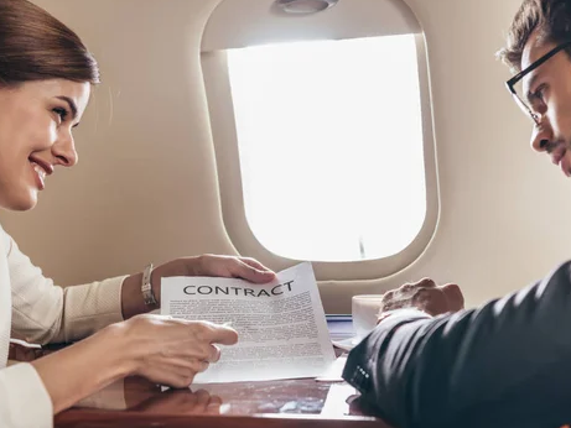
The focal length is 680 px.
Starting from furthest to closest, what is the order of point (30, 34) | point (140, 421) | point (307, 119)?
point (307, 119) → point (30, 34) → point (140, 421)

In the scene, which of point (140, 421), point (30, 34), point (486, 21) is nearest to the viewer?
point (140, 421)

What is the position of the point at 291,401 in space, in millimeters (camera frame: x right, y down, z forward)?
(7, 226, 826)

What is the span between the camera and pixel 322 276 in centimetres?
147

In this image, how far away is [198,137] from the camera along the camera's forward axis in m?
1.48

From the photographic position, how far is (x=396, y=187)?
1505 millimetres

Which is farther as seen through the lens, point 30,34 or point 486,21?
point 486,21

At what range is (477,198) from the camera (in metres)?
1.37

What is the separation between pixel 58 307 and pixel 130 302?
130mm

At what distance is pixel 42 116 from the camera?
991 millimetres

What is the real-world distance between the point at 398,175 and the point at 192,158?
17.7 inches

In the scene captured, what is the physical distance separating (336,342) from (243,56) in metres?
0.67

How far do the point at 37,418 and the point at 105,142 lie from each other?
865 mm

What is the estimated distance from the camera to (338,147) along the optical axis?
154cm

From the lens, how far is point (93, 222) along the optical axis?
1584mm

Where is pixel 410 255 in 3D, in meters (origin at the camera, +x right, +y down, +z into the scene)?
(0.26, 0.09, 1.42)

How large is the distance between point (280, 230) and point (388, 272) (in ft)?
0.89

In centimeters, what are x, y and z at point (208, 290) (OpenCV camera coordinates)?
(-12, 12, 107)

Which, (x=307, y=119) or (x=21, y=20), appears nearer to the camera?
(x=21, y=20)

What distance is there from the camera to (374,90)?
1480 mm

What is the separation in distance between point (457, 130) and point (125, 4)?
74 centimetres

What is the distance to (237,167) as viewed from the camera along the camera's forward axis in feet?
4.87

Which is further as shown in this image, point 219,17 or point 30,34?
point 219,17
